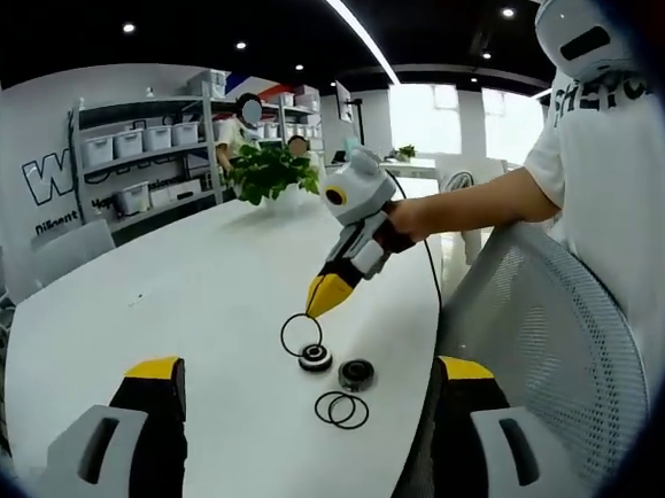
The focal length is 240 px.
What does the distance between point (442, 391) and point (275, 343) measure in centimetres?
29.3

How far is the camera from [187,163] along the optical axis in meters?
2.497

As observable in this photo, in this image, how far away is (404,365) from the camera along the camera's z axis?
27.7 cm

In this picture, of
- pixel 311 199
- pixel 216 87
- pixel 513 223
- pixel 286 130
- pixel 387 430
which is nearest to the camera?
pixel 387 430

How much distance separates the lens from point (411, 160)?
436.0 cm

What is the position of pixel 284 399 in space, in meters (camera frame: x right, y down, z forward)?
(-0.053, 0.174, 0.237)

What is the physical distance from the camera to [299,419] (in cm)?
21.2

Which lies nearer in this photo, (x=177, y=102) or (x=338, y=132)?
(x=177, y=102)

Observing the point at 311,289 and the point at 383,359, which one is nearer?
the point at 311,289

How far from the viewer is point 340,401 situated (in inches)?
9.23

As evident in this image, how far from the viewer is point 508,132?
4.096 m

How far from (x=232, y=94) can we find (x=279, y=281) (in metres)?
3.829

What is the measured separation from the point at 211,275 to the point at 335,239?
1.148 feet

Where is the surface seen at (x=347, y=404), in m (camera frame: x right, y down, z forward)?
(0.019, 0.173, 0.230)

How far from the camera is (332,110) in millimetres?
5264

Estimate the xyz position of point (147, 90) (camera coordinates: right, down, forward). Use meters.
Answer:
(-1.681, -1.497, 1.383)

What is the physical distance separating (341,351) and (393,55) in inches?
205.74

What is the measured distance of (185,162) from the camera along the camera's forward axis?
246.3 centimetres

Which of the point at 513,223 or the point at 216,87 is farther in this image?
the point at 216,87

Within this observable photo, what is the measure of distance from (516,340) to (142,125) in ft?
10.542

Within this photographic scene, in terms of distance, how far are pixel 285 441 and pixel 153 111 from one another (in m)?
2.987

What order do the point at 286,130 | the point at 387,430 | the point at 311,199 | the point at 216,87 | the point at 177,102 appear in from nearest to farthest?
the point at 387,430 → the point at 311,199 → the point at 177,102 → the point at 216,87 → the point at 286,130

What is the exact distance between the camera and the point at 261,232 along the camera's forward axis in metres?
0.788
